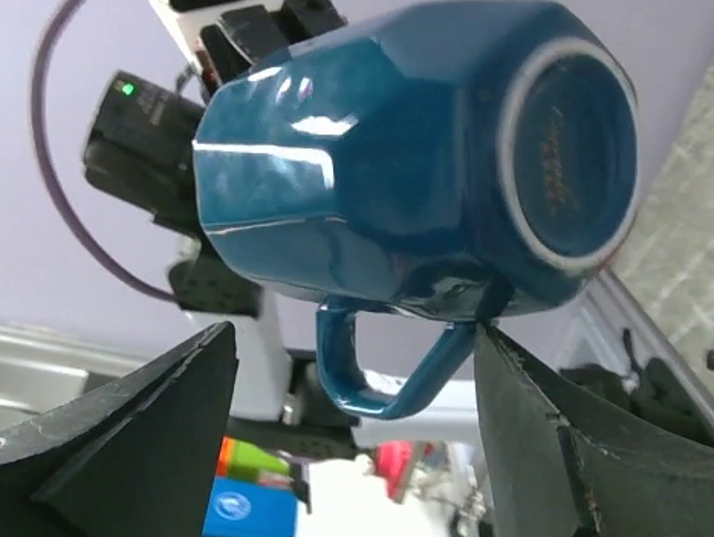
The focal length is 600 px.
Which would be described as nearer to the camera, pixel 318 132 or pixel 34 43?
pixel 318 132

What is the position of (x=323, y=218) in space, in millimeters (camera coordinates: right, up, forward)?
(-7, 11, 130)

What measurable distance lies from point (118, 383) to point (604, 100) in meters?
0.108

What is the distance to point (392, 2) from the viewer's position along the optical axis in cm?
68.0

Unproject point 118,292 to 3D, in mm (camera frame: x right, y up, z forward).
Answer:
(-334, -34, 848)

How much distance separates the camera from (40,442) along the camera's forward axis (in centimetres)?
7.5

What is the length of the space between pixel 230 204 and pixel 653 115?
2.343 ft

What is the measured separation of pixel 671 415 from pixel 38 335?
2.707 feet

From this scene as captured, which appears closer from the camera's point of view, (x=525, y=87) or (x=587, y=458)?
(x=587, y=458)

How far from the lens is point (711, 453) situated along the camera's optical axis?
0.070 m

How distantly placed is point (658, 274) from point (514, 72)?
2.248 feet

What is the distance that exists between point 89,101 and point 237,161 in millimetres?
660

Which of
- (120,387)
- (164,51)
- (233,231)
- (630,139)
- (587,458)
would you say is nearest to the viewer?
(587,458)

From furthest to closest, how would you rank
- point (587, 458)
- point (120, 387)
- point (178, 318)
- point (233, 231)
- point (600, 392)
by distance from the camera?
point (178, 318)
point (600, 392)
point (233, 231)
point (120, 387)
point (587, 458)

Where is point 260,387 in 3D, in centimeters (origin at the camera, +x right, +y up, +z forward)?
(-8.3, -10.2, 52.0)

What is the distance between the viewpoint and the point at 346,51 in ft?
0.420

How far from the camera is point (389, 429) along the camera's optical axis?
56.9 centimetres

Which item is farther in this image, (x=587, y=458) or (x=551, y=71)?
(x=551, y=71)

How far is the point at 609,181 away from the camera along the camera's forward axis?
12.8 centimetres

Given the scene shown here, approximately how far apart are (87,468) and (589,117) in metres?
0.110

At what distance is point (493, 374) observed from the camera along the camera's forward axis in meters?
0.121

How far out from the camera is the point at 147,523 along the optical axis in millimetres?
94

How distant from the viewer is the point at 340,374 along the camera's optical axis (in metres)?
0.179
